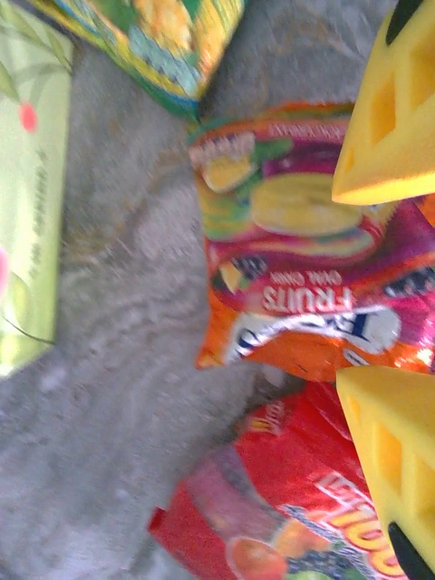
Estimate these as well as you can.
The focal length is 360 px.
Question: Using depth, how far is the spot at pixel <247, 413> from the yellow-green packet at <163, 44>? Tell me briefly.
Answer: Around 9.0 inches.

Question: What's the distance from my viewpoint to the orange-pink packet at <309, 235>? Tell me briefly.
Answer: 6.6 inches or so.

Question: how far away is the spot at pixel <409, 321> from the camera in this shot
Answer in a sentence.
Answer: I'd say 6.3 inches.

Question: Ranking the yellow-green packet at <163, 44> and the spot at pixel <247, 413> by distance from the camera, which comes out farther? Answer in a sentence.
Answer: It would be the spot at pixel <247, 413>.

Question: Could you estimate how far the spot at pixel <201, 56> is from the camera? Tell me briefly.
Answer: Somewhere near 6.5 inches.

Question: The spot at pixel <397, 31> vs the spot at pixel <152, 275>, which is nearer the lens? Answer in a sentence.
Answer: The spot at pixel <397, 31> is closest.

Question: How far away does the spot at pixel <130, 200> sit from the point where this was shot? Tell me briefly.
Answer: 9.1 inches.

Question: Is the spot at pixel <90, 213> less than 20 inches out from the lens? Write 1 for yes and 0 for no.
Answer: 1

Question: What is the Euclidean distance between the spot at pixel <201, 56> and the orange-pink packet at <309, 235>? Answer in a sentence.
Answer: It's about 3.9 inches.

